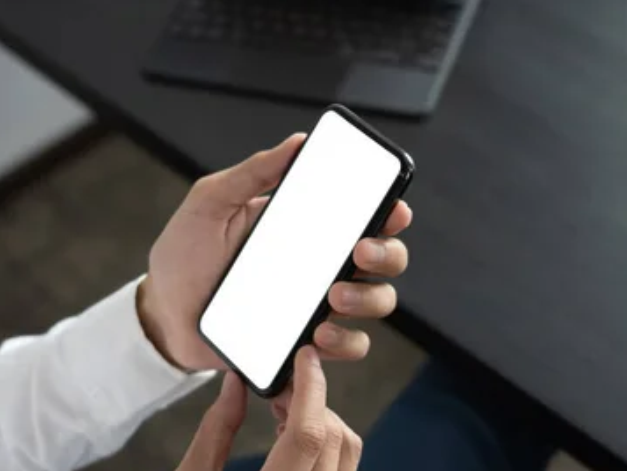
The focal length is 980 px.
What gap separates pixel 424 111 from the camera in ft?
2.34

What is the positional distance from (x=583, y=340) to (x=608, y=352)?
16mm

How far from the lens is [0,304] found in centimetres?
142

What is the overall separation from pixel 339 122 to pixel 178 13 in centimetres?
30

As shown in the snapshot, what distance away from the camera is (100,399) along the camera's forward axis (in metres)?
0.64

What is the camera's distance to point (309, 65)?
0.75 metres

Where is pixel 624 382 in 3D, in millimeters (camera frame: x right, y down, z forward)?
(183, 86, 576)

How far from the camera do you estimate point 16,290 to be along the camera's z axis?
1.44 meters

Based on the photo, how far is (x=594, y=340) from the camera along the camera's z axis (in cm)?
59

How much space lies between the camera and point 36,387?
647mm

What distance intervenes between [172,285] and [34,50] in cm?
29

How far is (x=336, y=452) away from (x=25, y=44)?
47 cm

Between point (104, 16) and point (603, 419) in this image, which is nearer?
point (603, 419)

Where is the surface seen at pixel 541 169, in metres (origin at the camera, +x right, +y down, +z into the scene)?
(0.16, -0.05, 0.68)

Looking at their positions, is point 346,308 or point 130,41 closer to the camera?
point 346,308

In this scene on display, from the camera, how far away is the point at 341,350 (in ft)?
1.80

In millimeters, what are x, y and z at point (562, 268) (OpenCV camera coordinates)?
(159, 21, 627)

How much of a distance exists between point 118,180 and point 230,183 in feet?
3.37

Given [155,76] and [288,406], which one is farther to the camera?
[155,76]

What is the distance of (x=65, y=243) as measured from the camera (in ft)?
4.89

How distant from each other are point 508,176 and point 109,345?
0.96 ft
